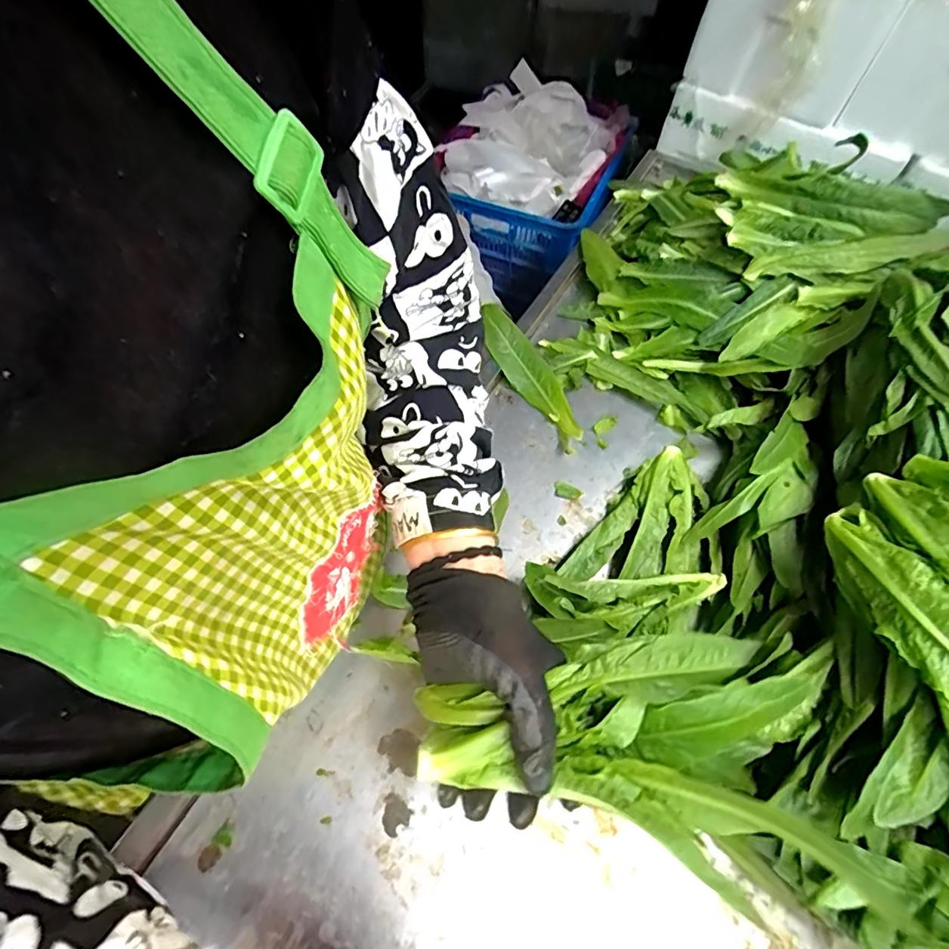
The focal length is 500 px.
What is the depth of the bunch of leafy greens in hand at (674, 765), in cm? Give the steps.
Edges: (418, 692), (918, 907)
Physical size: about 29.8 cm
Size in pixels = sqrt((918 - 418)^2 + (907 - 692)^2) = 544 px
Distance from the camera = focal length * physical size / size in pixels = 500 * 29.8 / 544 = 27.4 cm
